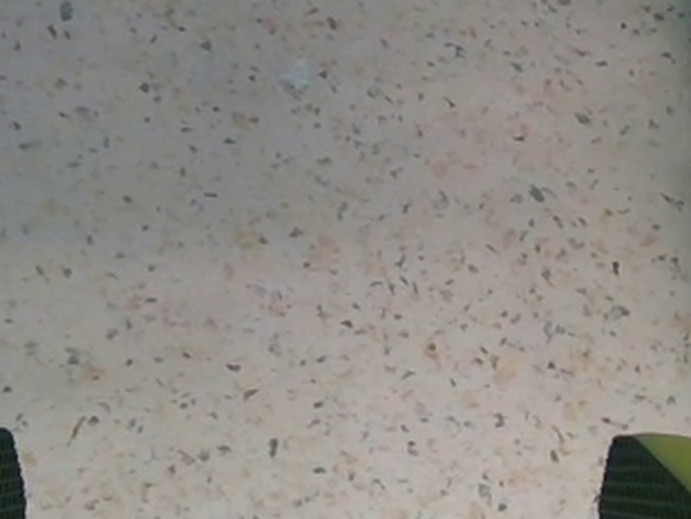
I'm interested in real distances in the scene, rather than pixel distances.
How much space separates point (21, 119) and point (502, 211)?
130mm

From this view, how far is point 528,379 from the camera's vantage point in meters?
0.237

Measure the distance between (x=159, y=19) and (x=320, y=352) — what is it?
0.098 m

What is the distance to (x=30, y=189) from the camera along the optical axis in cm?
21.7

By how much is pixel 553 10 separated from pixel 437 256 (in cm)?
8.0

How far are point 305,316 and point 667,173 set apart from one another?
4.37 inches

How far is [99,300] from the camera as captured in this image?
8.59 inches

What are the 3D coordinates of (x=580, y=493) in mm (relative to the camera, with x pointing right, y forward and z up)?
(61, 238, -60)

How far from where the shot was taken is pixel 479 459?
233 millimetres

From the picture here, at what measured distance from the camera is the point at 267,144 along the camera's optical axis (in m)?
0.229

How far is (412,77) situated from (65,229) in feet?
0.331

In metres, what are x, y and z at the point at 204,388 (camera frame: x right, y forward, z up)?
(-0.035, 0.222, -0.032)

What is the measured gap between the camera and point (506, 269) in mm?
239

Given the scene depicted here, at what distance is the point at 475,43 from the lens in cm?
24.2

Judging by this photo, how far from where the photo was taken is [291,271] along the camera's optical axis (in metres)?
0.228

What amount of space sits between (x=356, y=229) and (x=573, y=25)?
8.8 cm

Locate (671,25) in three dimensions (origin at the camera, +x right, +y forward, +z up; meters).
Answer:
(0.096, 0.254, 0.069)

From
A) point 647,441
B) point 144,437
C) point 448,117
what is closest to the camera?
point 647,441

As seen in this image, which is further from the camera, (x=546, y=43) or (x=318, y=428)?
(x=546, y=43)

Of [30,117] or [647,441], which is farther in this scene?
[30,117]

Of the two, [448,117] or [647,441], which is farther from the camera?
[448,117]

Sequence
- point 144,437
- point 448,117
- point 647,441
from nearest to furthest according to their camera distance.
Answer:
point 647,441, point 144,437, point 448,117

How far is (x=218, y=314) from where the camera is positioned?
0.223m
